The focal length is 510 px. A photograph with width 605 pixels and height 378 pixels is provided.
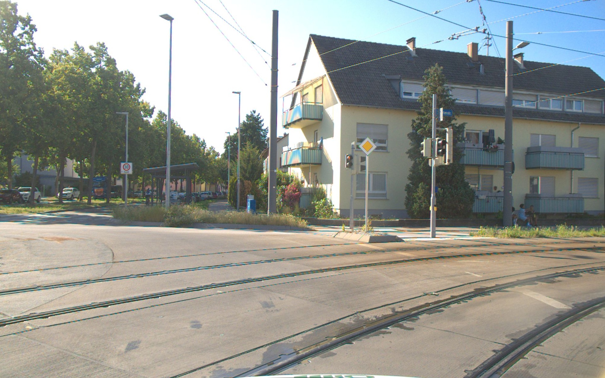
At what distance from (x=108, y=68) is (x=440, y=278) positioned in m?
40.6

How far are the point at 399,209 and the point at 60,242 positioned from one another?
73.9ft

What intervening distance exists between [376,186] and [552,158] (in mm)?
12037

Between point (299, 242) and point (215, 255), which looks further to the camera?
point (299, 242)

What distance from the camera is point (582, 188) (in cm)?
3582

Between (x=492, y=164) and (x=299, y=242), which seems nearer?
(x=299, y=242)

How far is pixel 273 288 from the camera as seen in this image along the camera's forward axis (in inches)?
302

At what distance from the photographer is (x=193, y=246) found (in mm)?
12269

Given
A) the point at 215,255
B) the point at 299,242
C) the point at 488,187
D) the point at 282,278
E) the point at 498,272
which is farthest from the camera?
the point at 488,187

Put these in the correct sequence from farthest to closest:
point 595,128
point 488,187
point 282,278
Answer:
point 595,128
point 488,187
point 282,278

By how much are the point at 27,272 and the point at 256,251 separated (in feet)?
15.8

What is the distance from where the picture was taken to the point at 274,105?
25.1m

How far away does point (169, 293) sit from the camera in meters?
7.16

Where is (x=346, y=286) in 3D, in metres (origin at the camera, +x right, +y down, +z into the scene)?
(0.61, 1.50, 7.97)

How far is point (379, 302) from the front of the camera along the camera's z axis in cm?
686

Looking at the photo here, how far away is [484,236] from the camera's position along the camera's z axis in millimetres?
17141

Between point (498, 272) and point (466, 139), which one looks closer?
point (498, 272)

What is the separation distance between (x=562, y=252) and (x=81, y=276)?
37.8ft

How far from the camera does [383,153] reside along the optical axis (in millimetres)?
30834

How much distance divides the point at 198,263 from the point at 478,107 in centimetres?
2726

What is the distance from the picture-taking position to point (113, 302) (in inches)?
257

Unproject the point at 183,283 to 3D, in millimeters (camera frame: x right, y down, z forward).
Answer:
(-1908, 1428, 7830)

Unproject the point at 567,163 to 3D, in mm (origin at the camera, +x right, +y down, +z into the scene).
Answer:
(17109, -1379, 33470)
